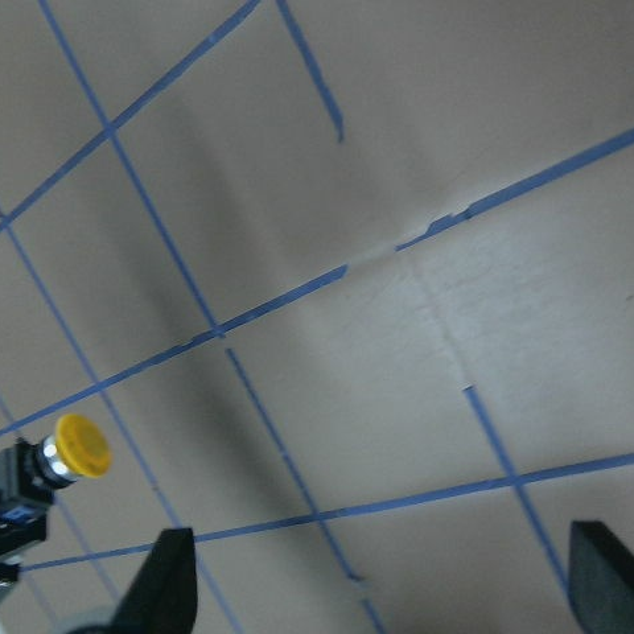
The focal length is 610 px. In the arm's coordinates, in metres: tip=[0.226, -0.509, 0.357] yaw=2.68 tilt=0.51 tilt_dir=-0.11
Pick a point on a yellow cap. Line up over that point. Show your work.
Yellow cap: at (79, 439)
Going straight down, the gripper lands at: (572, 271)
Error right in the image ≈ -0.274 m
Error up in the image ≈ -0.089 m
Image right, in the arm's axes = (cos(yaw), sin(yaw)) = (cos(2.68), sin(2.68)) = (-0.895, 0.445)
Image up, in the arm's axes = (-sin(yaw), cos(yaw)) = (-0.445, -0.895)
Move = error right × image right + error up × image up = -0.274 × (-0.895, 0.445) + (-0.089) × (-0.445, -0.895) = (0.285, -0.042) m
New position = tip + move = (0.226, -0.509) + (0.285, -0.042) = (0.511, -0.551) m
Length of the move = √(0.285² + (-0.042)²) = 0.288 m
Lined up already (within 0.02 m)? 0.288 ≥ 0.02, so no
